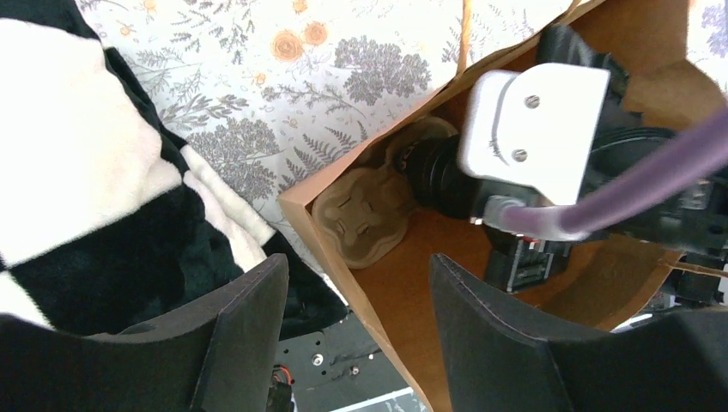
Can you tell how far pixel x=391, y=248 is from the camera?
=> 45.2 centimeters
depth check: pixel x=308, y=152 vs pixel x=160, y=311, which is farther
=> Pixel x=308, y=152
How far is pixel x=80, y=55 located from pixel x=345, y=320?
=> 38.2 centimeters
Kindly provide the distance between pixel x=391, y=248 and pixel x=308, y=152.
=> 15.8 centimeters
